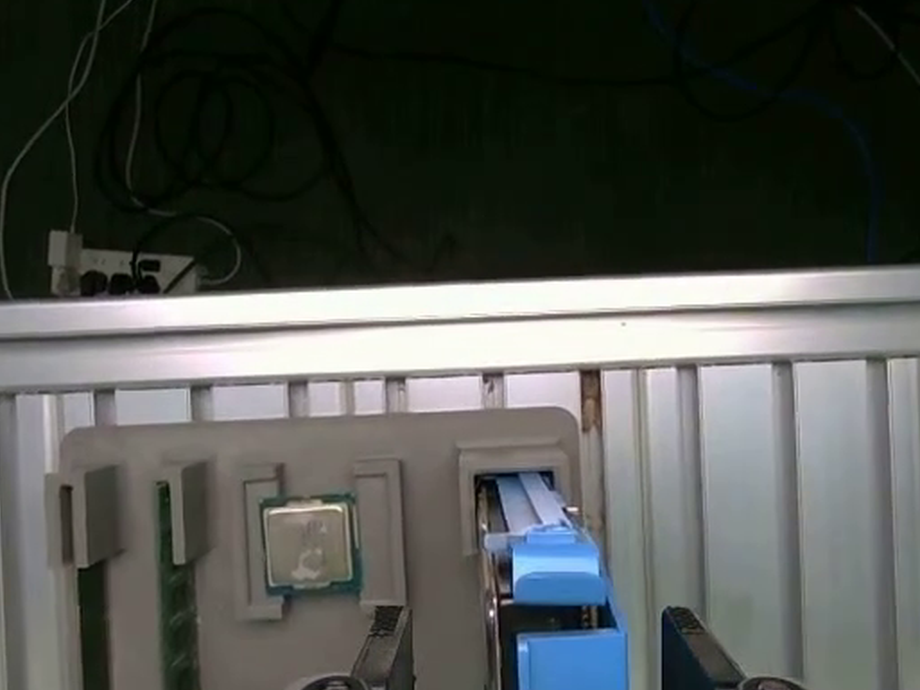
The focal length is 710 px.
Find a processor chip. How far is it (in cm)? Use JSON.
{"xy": [309, 536], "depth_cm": 26.8}
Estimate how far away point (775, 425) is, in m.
0.293
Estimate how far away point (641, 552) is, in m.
0.292
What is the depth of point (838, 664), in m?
0.293
